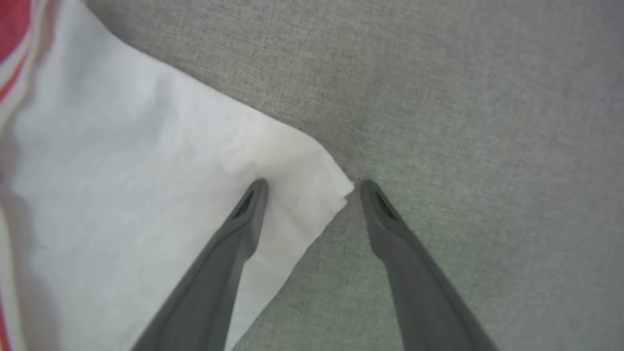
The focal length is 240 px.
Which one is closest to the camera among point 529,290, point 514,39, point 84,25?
point 84,25

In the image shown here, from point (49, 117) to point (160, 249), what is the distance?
6.3cm

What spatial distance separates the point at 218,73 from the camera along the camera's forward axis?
3.40 inches

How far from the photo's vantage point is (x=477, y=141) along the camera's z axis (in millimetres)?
104

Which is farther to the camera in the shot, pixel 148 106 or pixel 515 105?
pixel 515 105

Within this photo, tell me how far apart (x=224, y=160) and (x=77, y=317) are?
0.312 ft

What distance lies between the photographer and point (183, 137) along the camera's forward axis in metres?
0.088

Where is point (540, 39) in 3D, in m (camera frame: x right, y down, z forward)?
(0.104, -0.061, 0.102)

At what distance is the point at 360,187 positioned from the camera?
0.328 feet

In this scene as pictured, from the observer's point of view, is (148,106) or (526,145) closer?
(148,106)

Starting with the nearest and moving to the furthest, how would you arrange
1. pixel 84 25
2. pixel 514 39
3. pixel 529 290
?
1. pixel 84 25
2. pixel 514 39
3. pixel 529 290

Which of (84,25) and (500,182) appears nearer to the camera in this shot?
(84,25)

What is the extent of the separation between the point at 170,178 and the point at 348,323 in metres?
0.102

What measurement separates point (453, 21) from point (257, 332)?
15.9 centimetres

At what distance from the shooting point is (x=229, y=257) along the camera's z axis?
0.073 meters

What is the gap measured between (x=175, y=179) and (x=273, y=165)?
0.037 m

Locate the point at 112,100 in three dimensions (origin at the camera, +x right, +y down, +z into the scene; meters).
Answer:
(-0.071, -0.026, 0.083)

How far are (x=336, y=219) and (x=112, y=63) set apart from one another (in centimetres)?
10.2

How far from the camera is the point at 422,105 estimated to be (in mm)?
98

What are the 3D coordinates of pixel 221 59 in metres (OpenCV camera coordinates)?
(-0.033, -0.042, 0.086)

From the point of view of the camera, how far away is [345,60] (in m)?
0.092

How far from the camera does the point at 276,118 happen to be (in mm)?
91

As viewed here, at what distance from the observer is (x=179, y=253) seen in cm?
9.5
